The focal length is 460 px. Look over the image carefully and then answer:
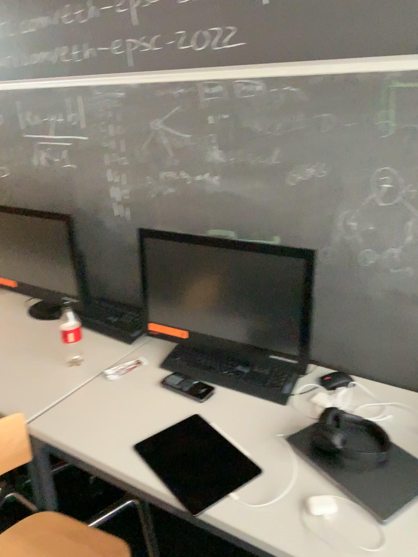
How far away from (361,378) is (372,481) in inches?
18.4

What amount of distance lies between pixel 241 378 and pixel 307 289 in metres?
0.36

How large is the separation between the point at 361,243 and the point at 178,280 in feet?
1.88

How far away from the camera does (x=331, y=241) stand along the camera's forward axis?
1.42m

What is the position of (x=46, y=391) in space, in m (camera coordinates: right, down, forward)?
(-0.50, 0.37, 1.44)

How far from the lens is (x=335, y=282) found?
4.79ft

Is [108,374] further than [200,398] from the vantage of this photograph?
Yes

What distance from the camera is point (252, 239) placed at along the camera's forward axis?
153 centimetres

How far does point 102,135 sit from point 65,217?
0.35 m

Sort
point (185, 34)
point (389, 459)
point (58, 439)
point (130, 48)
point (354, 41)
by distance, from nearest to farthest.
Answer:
1. point (389, 459)
2. point (58, 439)
3. point (354, 41)
4. point (185, 34)
5. point (130, 48)

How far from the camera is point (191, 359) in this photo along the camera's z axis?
5.10 ft

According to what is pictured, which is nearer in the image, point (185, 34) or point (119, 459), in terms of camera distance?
point (119, 459)

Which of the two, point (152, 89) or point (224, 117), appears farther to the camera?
point (152, 89)

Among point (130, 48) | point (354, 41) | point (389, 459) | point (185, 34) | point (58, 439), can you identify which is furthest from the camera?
point (130, 48)

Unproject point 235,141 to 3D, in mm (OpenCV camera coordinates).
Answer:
(87, -420, 1484)

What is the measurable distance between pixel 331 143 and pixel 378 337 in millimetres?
607

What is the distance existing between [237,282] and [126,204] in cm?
66

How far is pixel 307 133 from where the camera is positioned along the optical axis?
4.44 feet

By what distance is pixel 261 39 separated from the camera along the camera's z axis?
1.45 m

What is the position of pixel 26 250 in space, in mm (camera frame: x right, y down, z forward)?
(-738, -90, 1877)

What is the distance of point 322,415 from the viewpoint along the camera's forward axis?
46.7 inches

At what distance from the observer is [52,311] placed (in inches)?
75.4

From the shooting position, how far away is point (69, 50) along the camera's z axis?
188 centimetres
